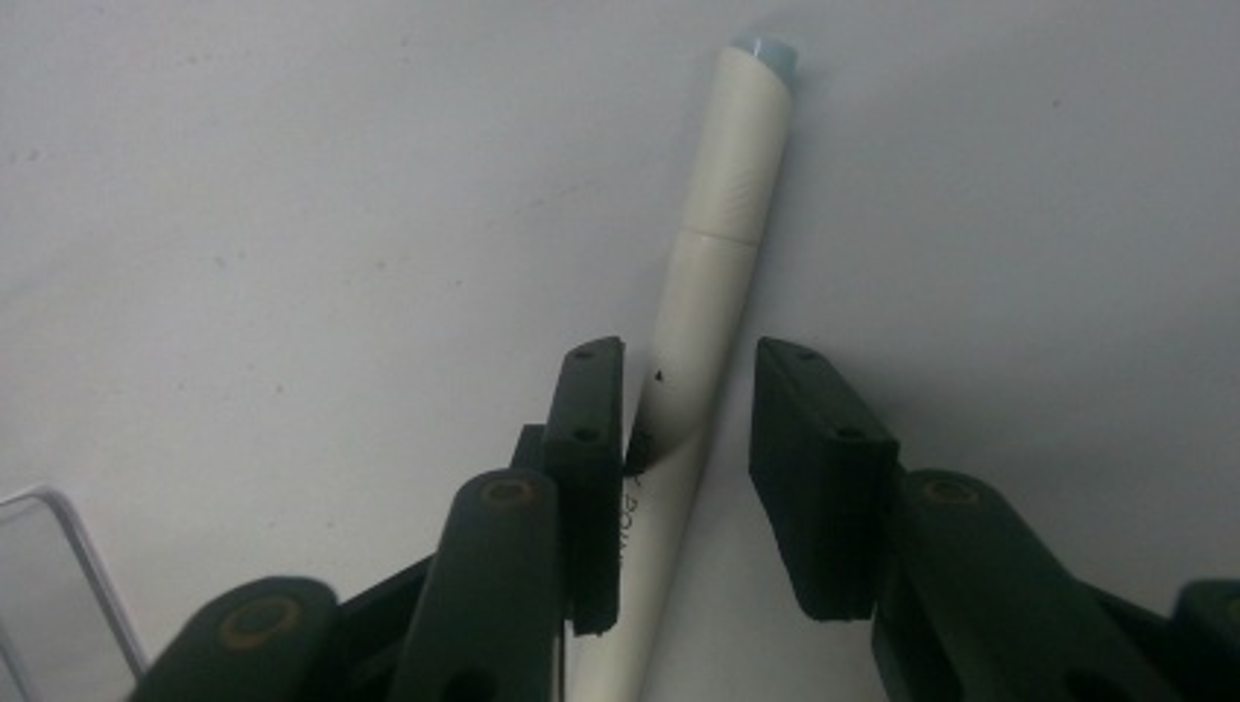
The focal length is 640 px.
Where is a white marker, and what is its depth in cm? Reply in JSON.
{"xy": [750, 95], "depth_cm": 9.1}
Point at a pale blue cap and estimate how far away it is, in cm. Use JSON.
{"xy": [776, 54], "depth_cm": 9.2}
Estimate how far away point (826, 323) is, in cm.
10.2
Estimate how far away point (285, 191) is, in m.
0.12
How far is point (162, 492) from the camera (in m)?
0.15
